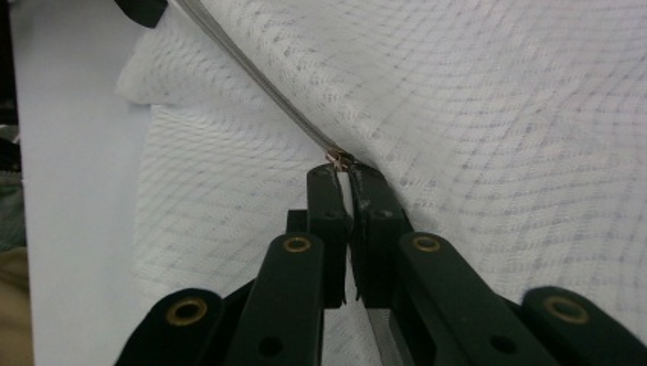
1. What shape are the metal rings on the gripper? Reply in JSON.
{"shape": "round"}
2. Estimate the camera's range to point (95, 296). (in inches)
Maybe 5.8 in.
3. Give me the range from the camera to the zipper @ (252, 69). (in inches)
Looks like 4.8 in.
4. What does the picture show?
A black gripper is closed near the end of a grey zipper on white mesh fabric, which lies on a white surface.
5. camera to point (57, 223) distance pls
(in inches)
I'd say 6.7 in.
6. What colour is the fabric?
White
